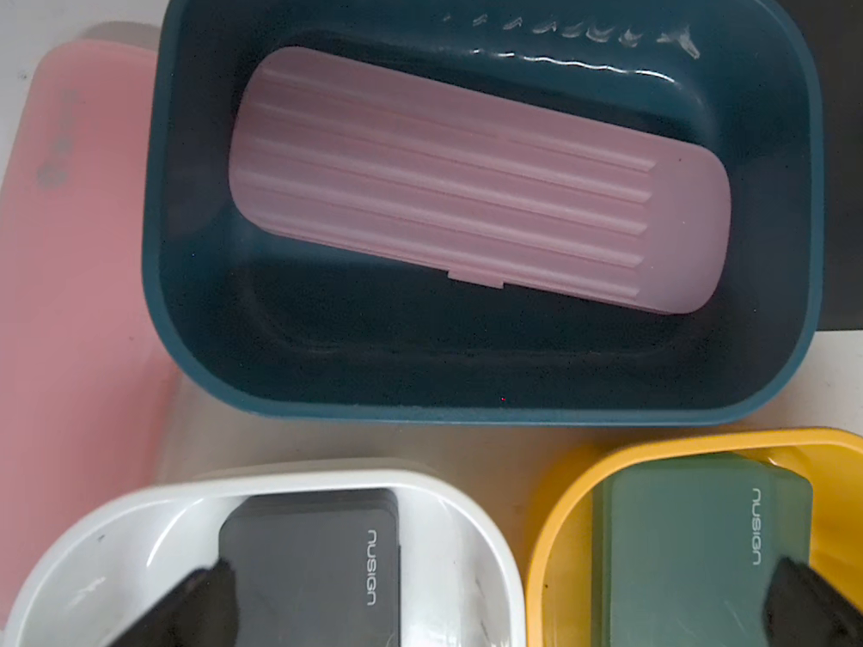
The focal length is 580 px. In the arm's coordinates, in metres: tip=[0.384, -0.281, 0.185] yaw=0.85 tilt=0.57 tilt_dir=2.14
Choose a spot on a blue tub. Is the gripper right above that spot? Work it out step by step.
Blue tub: pixel (309, 330)
Where the gripper would land: (436, 410)
Gap right in the picture ≈ -0.057 m
Gap up in the picture ≈ 0.036 m
Picture right, in the arm's axes = (cos(yaw), sin(yaw)) = (cos(0.85), sin(0.85)) = (0.660, 0.751)
Picture up, in the arm's axes = (-sin(yaw), cos(yaw)) = (-0.751, 0.660)
Move = gap right × picture right + gap up × picture up = -0.057 × (0.660, 0.751) + 0.036 × (-0.751, 0.660) = (-0.065, -0.019) m
Goal = tip + move = (0.384, -0.281) + (-0.065, -0.019) = (0.319, -0.300) m
Distance to move = √((-0.065)² + (-0.019)²) = 0.068 m
Lined up (within 0.02 m)? 0.068 ≥ 0.02, so no
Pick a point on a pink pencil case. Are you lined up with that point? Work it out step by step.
Pink pencil case: pixel (383, 161)
Where the gripper would land: (436, 410)
Gap right in the picture ≈ -0.025 m
Gap up in the picture ≈ 0.101 m
Picture right, in the arm's axes = (cos(yaw), sin(yaw)) = (cos(0.85), sin(0.85)) = (0.660, 0.751)
Picture up, in the arm's axes = (-sin(yaw), cos(yaw)) = (-0.751, 0.660)
Move = gap right × picture right + gap up × picture up = -0.025 × (0.660, 0.751) + 0.101 × (-0.751, 0.660) = (-0.092, 0.048) m
Goal = tip + move = (0.384, -0.281) + (-0.092, 0.048) = (0.292, -0.233) m
Distance to move = √((-0.092)² + 0.048²) = 0.104 m
Lined up (within 0.02 m)? 0.104 ≥ 0.02, so no
